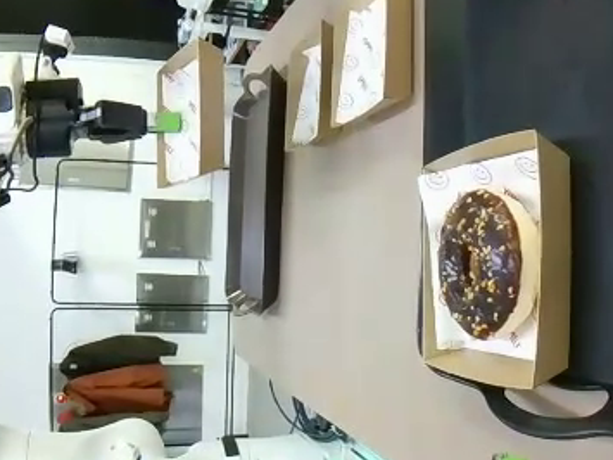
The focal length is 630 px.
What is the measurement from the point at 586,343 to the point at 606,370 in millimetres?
22

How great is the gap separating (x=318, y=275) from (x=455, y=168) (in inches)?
15.06

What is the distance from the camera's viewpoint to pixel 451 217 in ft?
1.365

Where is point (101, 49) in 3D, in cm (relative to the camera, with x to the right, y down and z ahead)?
(-148.5, -134.3, 430.6)

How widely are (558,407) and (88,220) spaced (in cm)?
419.0

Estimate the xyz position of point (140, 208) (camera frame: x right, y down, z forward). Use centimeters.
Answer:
(-116.3, -16.5, 431.7)

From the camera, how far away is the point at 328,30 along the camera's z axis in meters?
0.727

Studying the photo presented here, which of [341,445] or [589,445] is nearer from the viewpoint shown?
[589,445]

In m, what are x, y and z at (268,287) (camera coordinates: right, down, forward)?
(-0.057, 0.086, 0.931)

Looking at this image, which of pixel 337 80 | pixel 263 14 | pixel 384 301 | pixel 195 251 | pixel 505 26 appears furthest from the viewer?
pixel 195 251

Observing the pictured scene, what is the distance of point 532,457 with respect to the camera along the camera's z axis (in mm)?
368

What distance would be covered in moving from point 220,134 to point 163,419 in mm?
3860

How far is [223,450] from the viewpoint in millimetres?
1033

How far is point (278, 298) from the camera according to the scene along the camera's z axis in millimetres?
937

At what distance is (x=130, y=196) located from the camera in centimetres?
429.8

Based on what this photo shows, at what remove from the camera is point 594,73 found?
33.2 cm

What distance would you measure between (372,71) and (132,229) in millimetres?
3854

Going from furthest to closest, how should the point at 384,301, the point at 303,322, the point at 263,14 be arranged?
the point at 263,14, the point at 303,322, the point at 384,301

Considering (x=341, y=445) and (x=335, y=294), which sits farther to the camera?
(x=341, y=445)

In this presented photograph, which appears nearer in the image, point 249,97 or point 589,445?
point 589,445

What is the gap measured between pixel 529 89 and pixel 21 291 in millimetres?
4193

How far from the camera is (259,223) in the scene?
1064mm

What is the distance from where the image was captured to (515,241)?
0.351 metres
